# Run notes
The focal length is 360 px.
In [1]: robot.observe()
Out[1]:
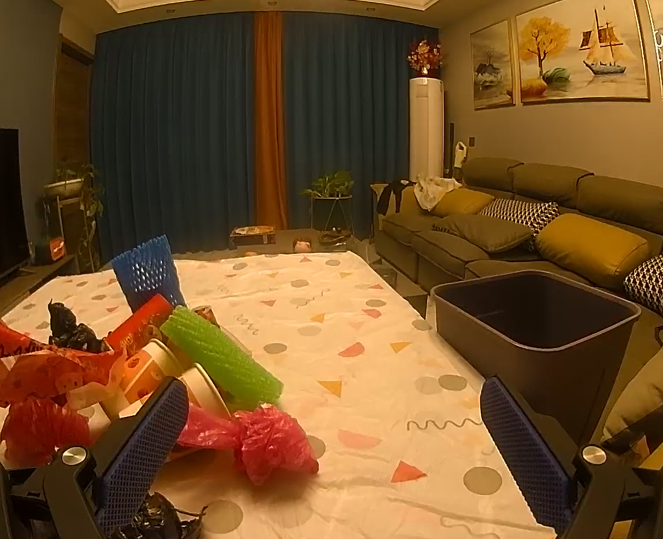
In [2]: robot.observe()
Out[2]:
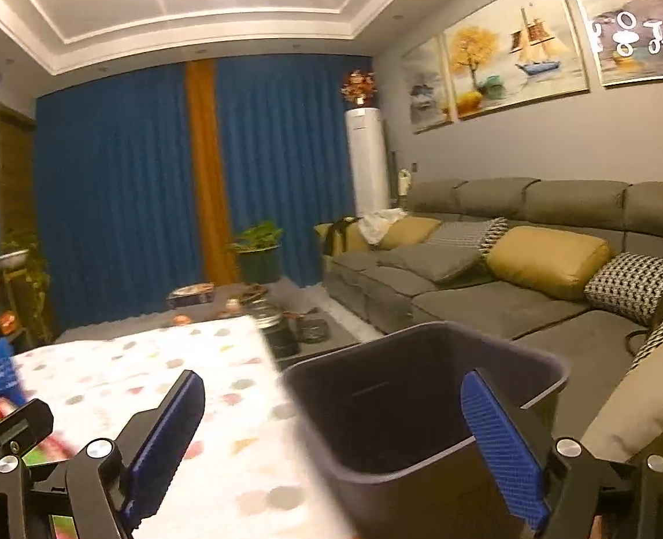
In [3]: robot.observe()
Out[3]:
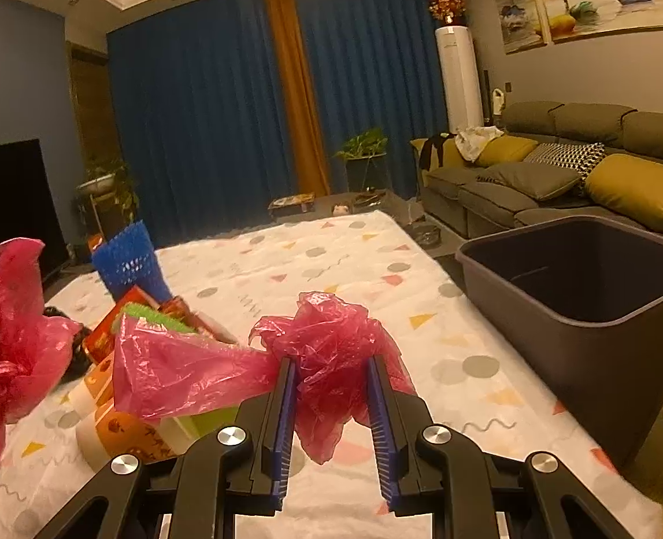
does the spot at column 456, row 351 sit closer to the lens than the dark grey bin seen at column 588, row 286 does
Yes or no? yes
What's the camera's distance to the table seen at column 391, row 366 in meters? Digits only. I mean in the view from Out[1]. 0.40
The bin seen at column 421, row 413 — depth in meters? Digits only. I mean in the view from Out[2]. 0.45
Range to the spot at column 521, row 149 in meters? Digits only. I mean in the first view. 2.48
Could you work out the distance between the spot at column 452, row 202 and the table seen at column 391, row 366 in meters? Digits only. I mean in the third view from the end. 2.48
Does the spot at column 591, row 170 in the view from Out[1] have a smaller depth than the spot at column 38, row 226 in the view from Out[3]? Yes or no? no
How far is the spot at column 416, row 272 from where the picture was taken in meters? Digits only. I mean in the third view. 0.46
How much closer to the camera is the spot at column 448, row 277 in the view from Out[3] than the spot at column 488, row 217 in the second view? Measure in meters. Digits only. 1.71
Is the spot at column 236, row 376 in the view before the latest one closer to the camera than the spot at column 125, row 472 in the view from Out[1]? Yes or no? no
